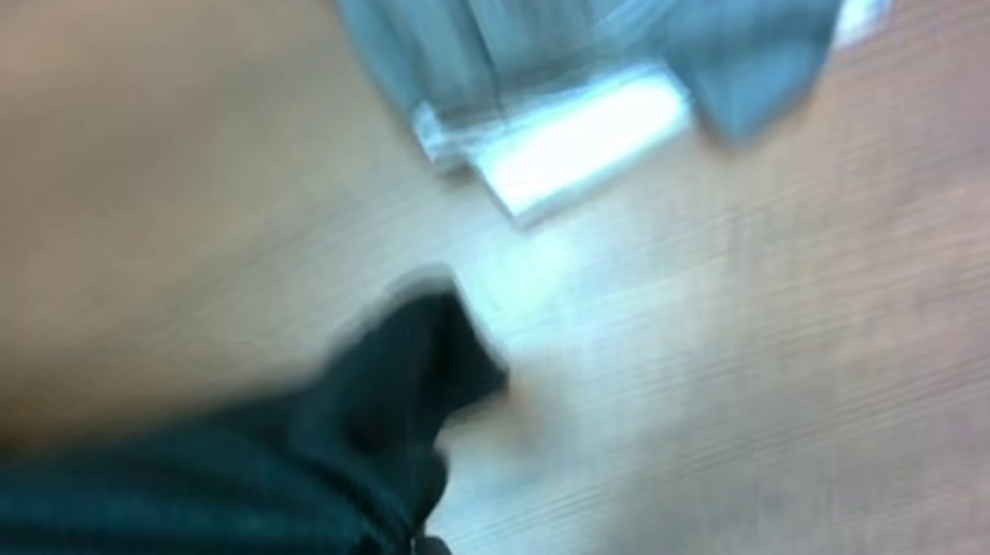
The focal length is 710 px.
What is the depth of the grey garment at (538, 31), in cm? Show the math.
Real size ~ 22.9 cm
Endpoints: (350, 31), (833, 31)
Size in the image = 833 - 350 = 483 px
Depth = focal length * real size / size in the image = 710 * 22.9 / 483 = 33.7 cm
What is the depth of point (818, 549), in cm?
35.7
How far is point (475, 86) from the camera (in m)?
0.329
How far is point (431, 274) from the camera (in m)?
0.421
